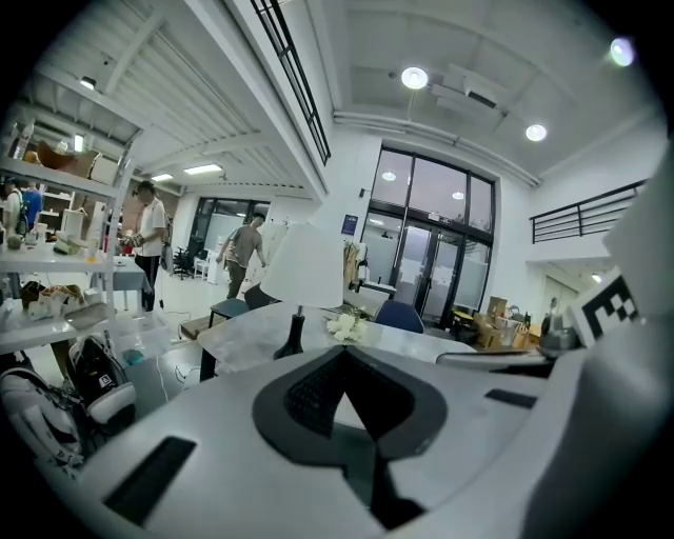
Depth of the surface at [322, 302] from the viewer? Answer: 337 mm.
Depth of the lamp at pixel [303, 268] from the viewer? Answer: 333 mm.
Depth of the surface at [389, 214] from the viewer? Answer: 3672 mm.
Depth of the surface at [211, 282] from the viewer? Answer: 3596 mm.
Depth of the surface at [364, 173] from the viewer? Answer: 3483 mm.
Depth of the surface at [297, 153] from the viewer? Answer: 1976 mm.
